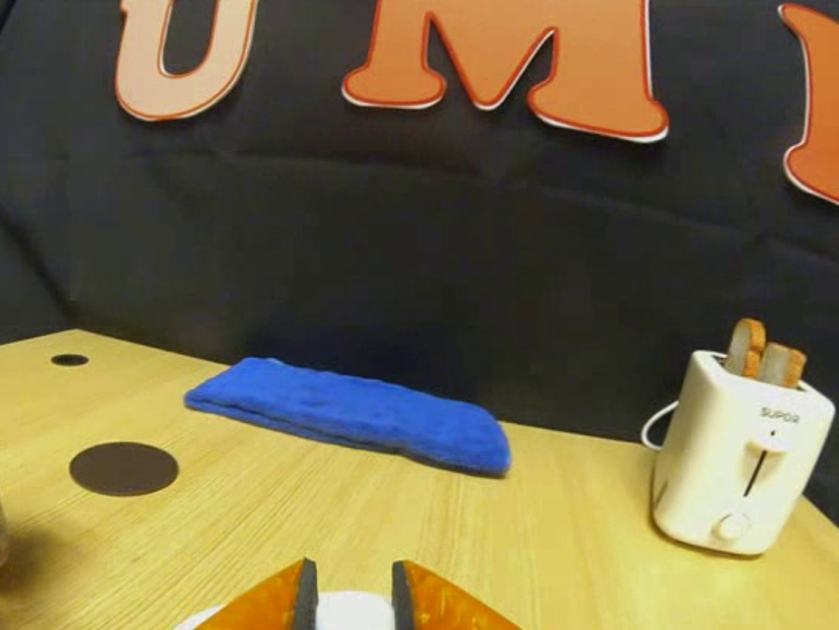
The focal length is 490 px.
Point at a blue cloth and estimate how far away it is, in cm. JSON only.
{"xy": [351, 413], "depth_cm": 53.8}
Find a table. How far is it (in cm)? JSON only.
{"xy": [592, 602], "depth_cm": 27.6}
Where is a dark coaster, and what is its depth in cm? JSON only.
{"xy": [123, 469], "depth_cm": 39.0}
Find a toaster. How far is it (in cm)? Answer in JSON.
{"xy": [737, 451], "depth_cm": 29.2}
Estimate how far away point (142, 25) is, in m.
0.550
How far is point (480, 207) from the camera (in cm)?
51.6
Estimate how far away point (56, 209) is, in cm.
70.5
